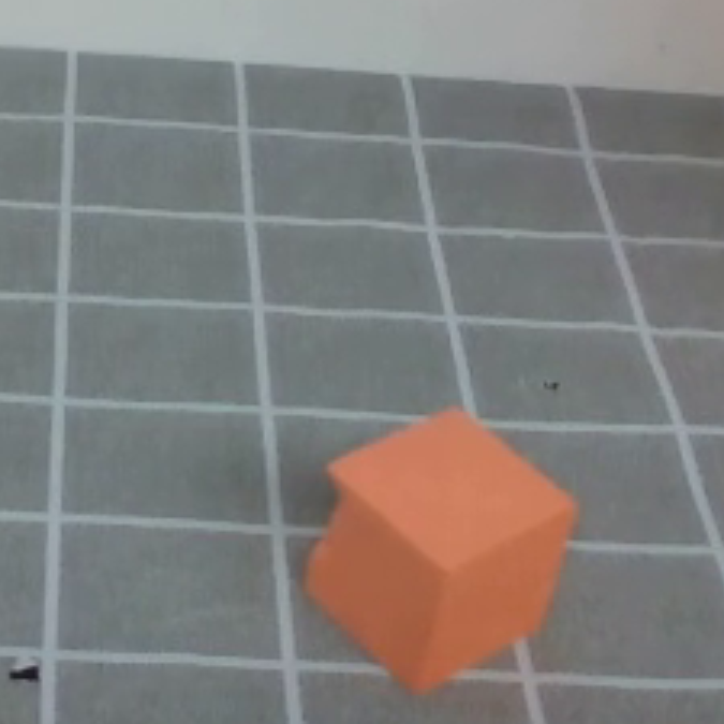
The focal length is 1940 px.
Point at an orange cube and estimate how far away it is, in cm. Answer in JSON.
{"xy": [439, 548], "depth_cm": 37.6}
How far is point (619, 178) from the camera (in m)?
0.55
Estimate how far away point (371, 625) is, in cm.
40.0
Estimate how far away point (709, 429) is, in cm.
47.0
